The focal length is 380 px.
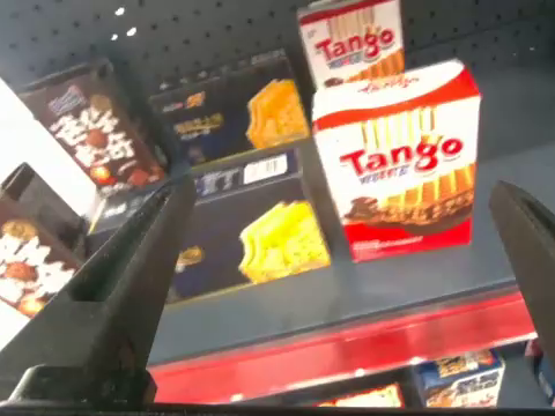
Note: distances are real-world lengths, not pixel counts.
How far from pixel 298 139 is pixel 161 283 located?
385 millimetres

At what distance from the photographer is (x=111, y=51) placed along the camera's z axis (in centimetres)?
42.4

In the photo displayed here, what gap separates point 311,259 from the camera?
322 mm

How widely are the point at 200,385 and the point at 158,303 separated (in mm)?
240

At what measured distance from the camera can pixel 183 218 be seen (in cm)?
12.3

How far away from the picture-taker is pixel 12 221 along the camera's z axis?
0.288 meters

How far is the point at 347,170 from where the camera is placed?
0.824ft

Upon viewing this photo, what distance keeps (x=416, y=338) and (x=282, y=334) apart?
102mm

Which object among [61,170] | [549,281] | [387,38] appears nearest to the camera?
[549,281]

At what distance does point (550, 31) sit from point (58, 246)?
559mm

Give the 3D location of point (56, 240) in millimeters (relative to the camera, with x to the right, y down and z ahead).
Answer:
(-166, 25, 306)

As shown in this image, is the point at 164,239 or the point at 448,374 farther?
the point at 448,374

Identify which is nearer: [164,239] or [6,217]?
[164,239]

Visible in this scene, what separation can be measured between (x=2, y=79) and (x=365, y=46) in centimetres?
38.7

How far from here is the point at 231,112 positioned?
0.439 metres

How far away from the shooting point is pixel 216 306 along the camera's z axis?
0.338 m

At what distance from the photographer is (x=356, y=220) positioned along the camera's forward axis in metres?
0.286

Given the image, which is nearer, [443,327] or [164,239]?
[164,239]

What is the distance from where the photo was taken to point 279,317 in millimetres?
311

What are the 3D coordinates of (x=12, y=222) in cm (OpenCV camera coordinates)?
(-18.6, 1.0, 28.9)

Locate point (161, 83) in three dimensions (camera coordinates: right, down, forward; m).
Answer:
(-0.129, -0.139, 0.448)

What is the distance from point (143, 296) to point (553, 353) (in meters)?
0.099

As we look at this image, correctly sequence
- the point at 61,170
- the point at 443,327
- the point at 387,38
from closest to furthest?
the point at 443,327 < the point at 387,38 < the point at 61,170
